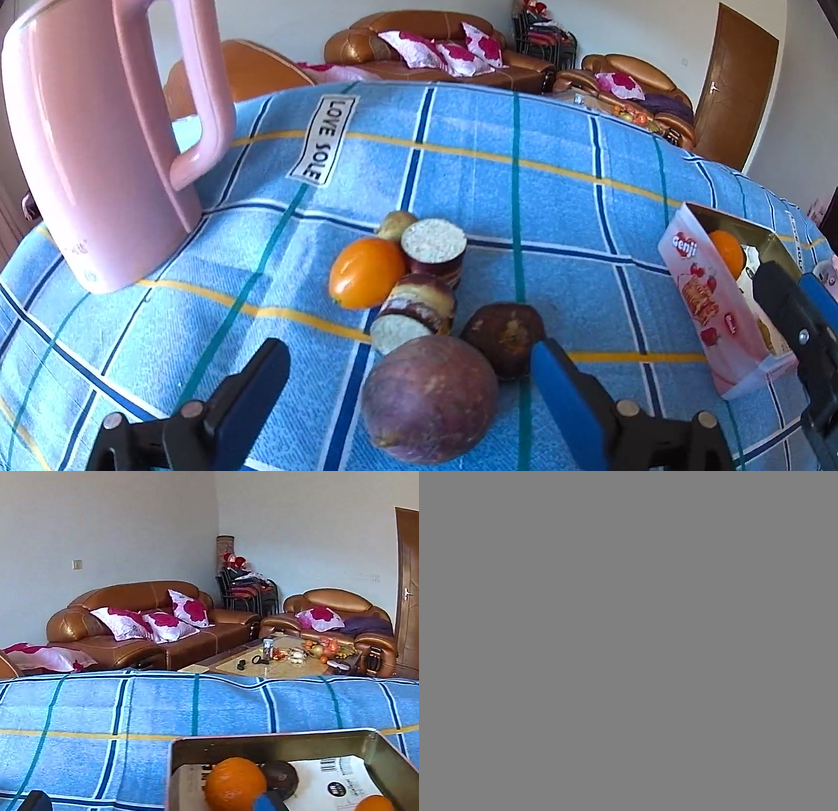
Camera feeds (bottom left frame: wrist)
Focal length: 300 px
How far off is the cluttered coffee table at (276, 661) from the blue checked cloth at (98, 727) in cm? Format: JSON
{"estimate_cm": 153}
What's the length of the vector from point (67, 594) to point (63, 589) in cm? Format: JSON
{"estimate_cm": 6}
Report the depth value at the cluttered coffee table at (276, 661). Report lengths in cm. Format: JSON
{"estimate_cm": 172}
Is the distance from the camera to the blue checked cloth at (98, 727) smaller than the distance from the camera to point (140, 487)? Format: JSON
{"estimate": true}
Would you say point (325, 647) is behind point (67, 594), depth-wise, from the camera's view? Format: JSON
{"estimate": false}
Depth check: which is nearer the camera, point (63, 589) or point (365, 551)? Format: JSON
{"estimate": "point (63, 589)"}
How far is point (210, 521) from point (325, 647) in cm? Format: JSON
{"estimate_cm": 304}
